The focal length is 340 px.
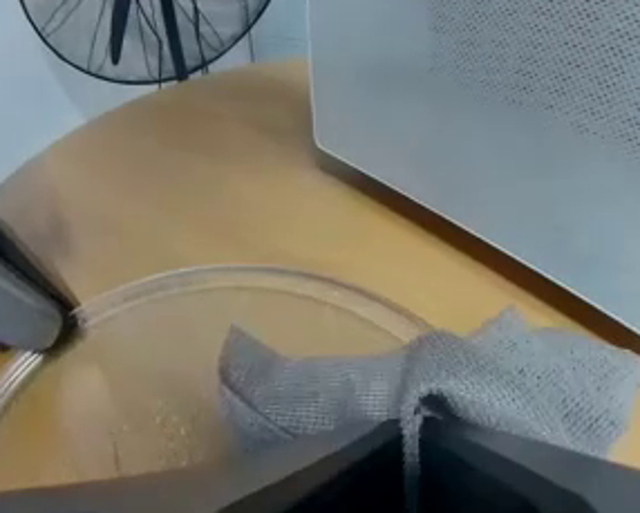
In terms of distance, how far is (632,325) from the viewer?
0.104 metres

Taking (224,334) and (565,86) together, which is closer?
(565,86)

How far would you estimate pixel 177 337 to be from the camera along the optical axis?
159 mm

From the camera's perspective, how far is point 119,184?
287mm

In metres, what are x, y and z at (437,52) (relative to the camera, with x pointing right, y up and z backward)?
(0.047, 0.089, -0.126)

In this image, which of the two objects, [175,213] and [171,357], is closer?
[171,357]

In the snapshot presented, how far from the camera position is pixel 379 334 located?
0.142 meters

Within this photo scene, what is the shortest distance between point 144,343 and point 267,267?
0.231ft

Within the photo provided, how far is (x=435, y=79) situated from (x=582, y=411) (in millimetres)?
147

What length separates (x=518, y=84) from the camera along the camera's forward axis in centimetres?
10.4

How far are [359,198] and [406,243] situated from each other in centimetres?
5.4

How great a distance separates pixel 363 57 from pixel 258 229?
118 mm

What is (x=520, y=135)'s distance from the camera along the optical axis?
114mm

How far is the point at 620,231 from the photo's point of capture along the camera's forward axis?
95 mm

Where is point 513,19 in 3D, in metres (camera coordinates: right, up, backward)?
(0.064, 0.087, -0.093)

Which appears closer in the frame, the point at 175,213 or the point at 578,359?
the point at 578,359

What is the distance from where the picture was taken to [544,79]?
0.310ft

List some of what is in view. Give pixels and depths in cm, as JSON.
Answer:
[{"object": "cloth", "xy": [430, 381], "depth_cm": 9.6}, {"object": "plate", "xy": [139, 352], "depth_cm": 15.6}]
